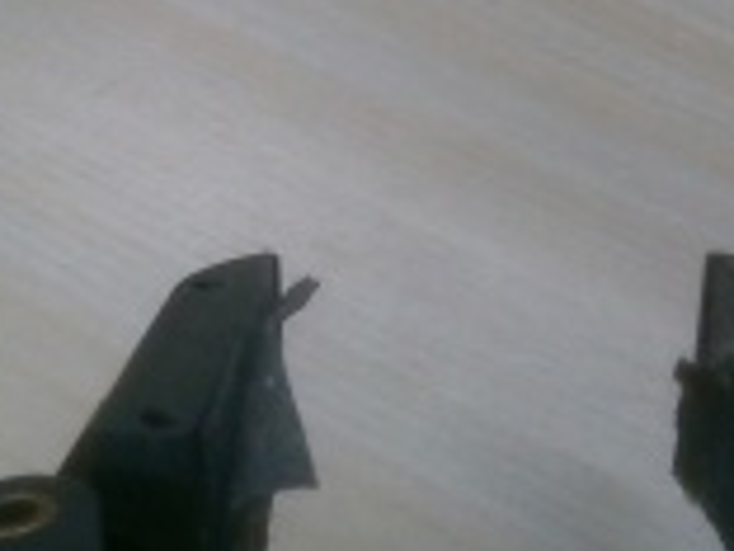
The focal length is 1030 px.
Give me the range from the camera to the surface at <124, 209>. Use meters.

It's roughly 0.163 meters from the lens.

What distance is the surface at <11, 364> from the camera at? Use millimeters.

The camera is 156 millimeters from the surface at <11, 364>.

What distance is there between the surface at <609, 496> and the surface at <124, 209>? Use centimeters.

About 8.5 centimeters.

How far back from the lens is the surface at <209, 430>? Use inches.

2.9 inches or so.

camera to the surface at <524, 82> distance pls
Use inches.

Approximately 6.5 inches.

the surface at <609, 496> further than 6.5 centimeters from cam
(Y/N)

Y

